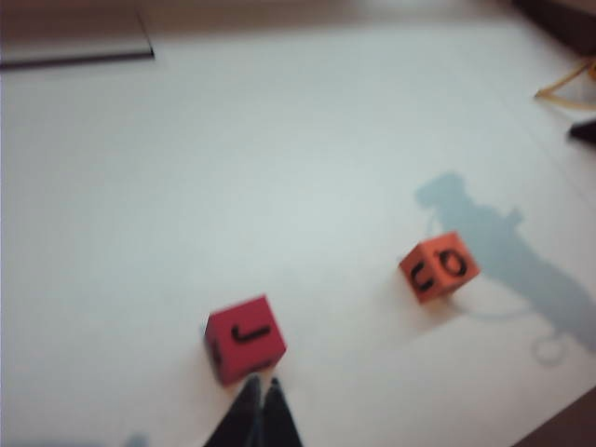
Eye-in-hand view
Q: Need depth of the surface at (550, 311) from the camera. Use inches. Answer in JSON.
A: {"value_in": 20.2}
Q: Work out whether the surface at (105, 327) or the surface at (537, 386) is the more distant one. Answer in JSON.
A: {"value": "surface at (537, 386)"}
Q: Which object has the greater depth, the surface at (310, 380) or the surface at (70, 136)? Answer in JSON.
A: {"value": "surface at (70, 136)"}
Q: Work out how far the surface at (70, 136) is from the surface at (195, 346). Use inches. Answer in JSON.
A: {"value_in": 10.8}
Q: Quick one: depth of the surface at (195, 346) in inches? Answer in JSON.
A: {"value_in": 15.3}
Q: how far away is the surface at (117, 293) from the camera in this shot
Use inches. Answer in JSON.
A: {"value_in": 15.6}
